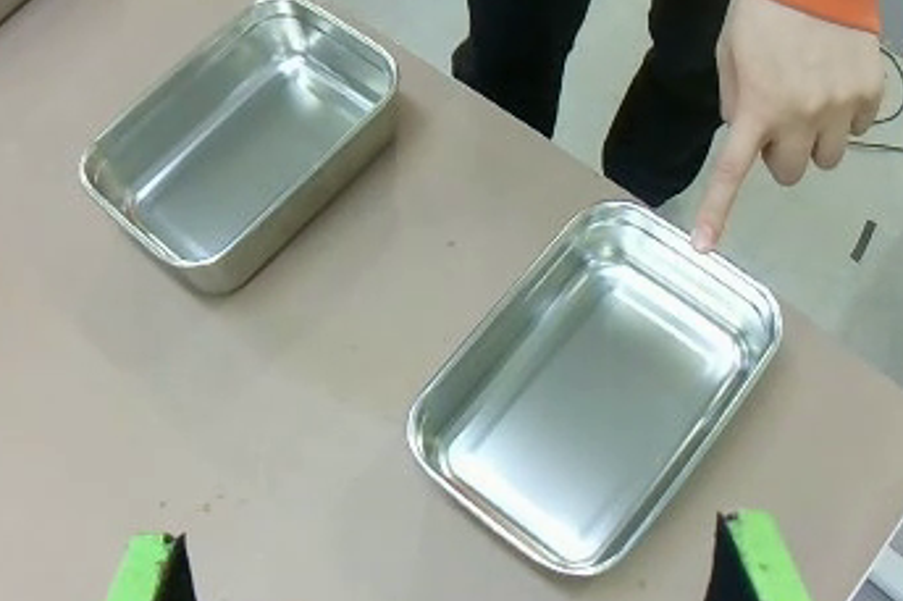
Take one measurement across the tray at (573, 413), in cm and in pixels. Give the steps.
Real size ≈ 18.1 cm
Edge pixels: (485, 520), (702, 256)
Size in pixels = √((702 − 485)² + (520 − 256)²) = 342 px
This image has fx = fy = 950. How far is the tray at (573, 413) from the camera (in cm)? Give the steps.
Distance from the camera = focal length × real size / size in pixels = 950 × 18.1 / 342 = 50.3 cm
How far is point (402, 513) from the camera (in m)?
0.50
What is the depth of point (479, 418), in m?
0.51
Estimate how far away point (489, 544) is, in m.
0.48
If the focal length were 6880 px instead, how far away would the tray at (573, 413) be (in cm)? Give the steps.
Distance from the camera = focal length × real size / size in pixels = 6880 × 18.1 / 342 = 364.1 cm
